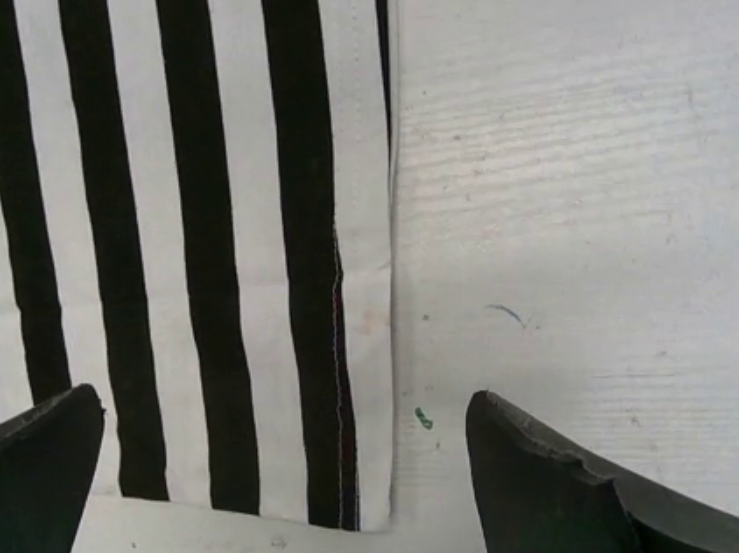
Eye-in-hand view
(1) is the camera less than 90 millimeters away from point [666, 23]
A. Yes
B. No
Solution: B. No
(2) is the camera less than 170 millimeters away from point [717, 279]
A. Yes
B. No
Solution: B. No
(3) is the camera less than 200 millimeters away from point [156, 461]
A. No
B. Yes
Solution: A. No
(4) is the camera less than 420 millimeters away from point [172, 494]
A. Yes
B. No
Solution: A. Yes
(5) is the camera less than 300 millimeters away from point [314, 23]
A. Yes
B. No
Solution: A. Yes
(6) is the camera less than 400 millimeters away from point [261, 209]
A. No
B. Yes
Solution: B. Yes
